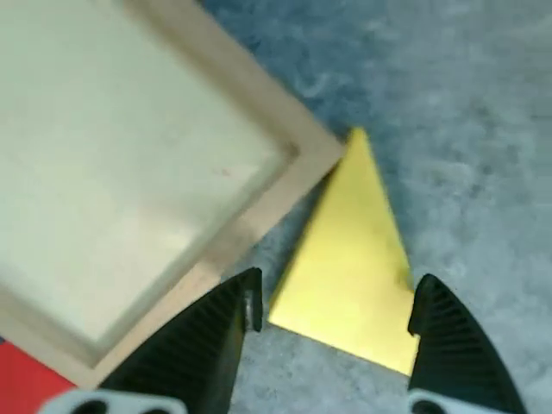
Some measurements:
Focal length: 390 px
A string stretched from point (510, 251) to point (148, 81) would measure 132 millimetres.
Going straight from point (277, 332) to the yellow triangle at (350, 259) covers 41 millimetres.
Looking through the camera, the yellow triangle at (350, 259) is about 129 millimetres away.
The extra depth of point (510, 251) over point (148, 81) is 23 millimetres.
